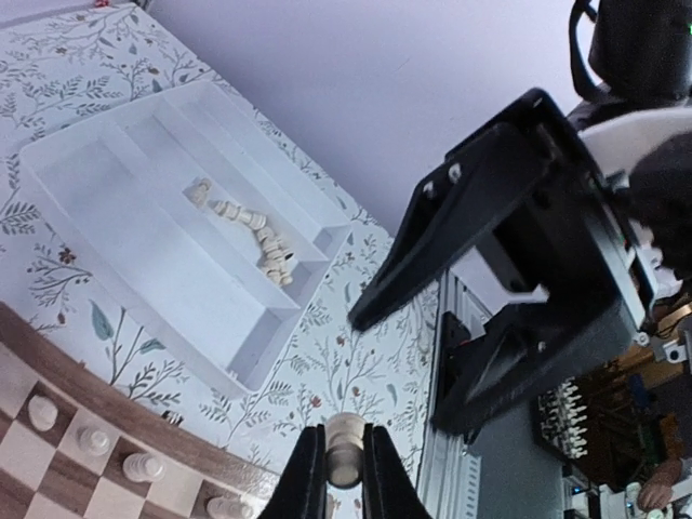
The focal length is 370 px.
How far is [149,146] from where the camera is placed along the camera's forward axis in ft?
1.094

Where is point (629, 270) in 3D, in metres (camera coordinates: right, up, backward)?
(0.108, -0.006, -0.110)

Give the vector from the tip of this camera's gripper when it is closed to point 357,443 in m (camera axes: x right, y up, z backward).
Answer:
(0.003, 0.006, 0.013)

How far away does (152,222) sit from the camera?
0.299 m

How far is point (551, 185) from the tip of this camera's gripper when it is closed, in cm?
10.1

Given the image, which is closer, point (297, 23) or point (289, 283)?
point (289, 283)

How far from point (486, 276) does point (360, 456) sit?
0.666 m

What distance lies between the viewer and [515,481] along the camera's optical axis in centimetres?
47.7

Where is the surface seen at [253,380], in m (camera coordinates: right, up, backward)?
(-0.072, -0.101, -0.280)

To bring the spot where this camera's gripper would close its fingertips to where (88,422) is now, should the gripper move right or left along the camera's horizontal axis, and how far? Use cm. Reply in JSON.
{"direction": "left", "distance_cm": 15.3}

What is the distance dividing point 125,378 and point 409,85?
49.9 cm

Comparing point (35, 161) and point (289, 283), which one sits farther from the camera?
point (289, 283)

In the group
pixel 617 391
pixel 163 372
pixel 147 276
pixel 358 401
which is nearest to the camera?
pixel 163 372

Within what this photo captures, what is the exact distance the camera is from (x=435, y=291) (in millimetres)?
597

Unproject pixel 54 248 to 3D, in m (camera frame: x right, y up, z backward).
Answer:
(-0.221, 0.005, -0.223)

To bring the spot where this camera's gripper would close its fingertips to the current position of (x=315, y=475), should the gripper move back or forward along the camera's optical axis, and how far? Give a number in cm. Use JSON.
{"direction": "back", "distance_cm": 2.7}

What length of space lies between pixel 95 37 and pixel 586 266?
0.544 m

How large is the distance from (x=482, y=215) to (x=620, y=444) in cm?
359.5

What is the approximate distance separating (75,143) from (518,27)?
54.8cm

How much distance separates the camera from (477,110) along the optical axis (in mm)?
493

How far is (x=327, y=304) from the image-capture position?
404 mm

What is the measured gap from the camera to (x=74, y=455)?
0.499ft

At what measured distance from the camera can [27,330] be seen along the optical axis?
166 millimetres

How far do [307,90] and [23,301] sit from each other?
1.554 ft

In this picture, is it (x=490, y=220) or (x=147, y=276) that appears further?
(x=147, y=276)

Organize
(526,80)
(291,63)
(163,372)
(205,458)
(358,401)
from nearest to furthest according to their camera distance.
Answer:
(205,458) → (163,372) → (358,401) → (526,80) → (291,63)

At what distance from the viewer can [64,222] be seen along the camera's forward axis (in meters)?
0.214
